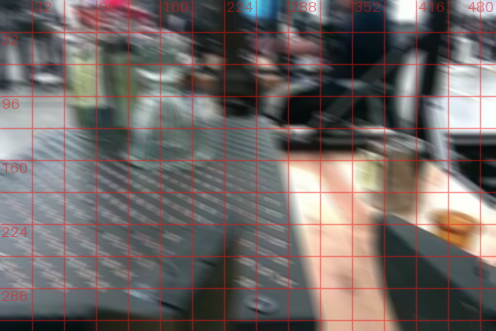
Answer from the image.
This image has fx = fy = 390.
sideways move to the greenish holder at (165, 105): Left: 0.096 m.
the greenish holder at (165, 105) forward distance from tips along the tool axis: 0.205 m.
